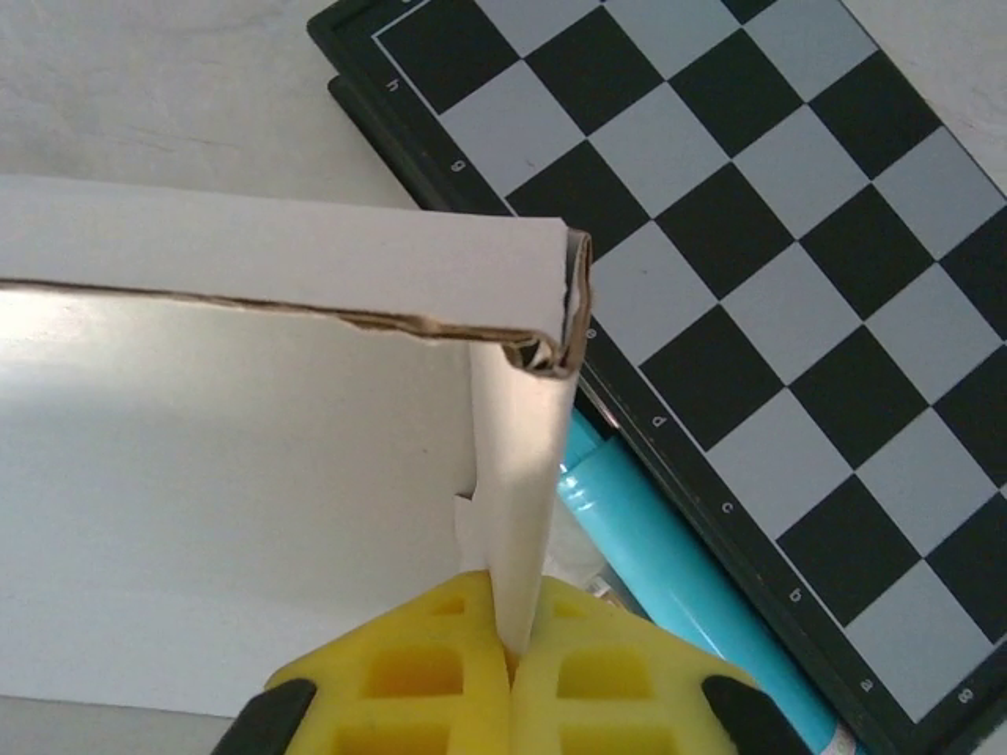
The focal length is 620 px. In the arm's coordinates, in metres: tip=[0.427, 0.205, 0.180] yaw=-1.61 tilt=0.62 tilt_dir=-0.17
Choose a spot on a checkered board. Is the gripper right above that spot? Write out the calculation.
Checkered board: at (798, 353)
Going straight down, the gripper lands at: (472, 535)
Offset right in the image ≈ 0.121 m
Offset up in the image ≈ 0.064 m
Image right, in the arm's axes = (cos(yaw), sin(yaw)) = (cos(-1.61), sin(-1.61)) = (-0.039, -0.999)
Image up, in the arm's axes = (-sin(yaw), cos(yaw)) = (0.999, -0.039)
Move = offset right × image right + offset up × image up = 0.121 × (-0.039, -0.999) + 0.064 × (0.999, -0.039) = (0.059, -0.123) m
Target = tip + move = (0.427, 0.205) + (0.059, -0.123) = (0.486, 0.082) m
Length of the move = √(0.059² + (-0.123)²) = 0.136 m
Lined up (within 0.02 m)? 0.136 ≥ 0.02, so no
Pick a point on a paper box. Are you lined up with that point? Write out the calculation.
Paper box: at (263, 397)
Going straight down, the gripper lands at: (472, 535)
Offset right in the image ≈ -0.044 m
Offset up in the image ≈ 0.036 m
Image right, in the arm's axes = (cos(yaw), sin(yaw)) = (cos(-1.61), sin(-1.61)) = (-0.039, -0.999)
Image up, in the arm's axes = (-sin(yaw), cos(yaw)) = (0.999, -0.039)
Move = offset right × image right + offset up × image up = -0.044 × (-0.039, -0.999) + 0.036 × (0.999, -0.039) = (0.038, 0.043) m
Target = tip + move = (0.427, 0.205) + (0.038, 0.043) = (0.465, 0.248) m
Length of the move = √(0.038² + 0.043²) = 0.057 m
Lined up (within 0.02 m)? 0.057 ≥ 0.02, so no
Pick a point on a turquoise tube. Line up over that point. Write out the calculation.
Turquoise tube: at (652, 549)
Going straight down, the gripper lands at: (472, 535)
Offset right in the image ≈ 0.066 m
Offset up in the image ≈ -0.007 m
Image right, in the arm's axes = (cos(yaw), sin(yaw)) = (cos(-1.61), sin(-1.61)) = (-0.039, -0.999)
Image up, in the arm's axes = (-sin(yaw), cos(yaw)) = (0.999, -0.039)
Move = offset right × image right + offset up × image up = 0.066 × (-0.039, -0.999) + (-0.007) × (0.999, -0.039) = (-0.010, -0.066) m
Target = tip + move = (0.427, 0.205) + (-0.010, -0.066) = (0.417, 0.139) m
Length of the move = √((-0.010)² + (-0.066)²) = 0.067 m
Lined up before moving (within 0.02 m)? 0.067 ≥ 0.02, so no
